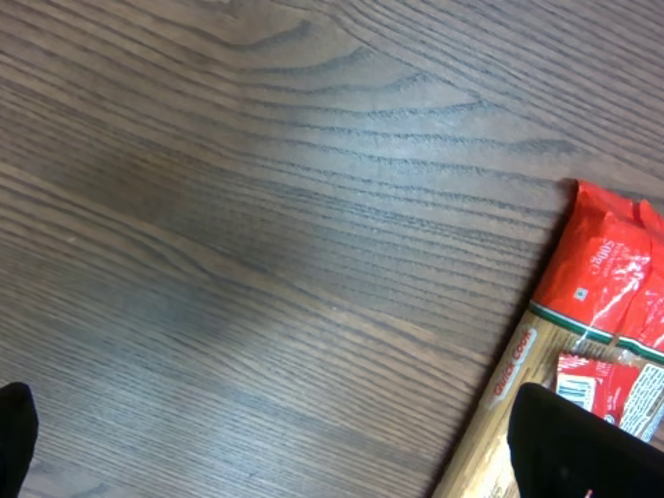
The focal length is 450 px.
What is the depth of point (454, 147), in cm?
22.7
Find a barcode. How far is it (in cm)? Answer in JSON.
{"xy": [576, 386], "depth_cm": 21.3}
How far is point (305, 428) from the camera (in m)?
0.26
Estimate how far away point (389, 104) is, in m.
0.22
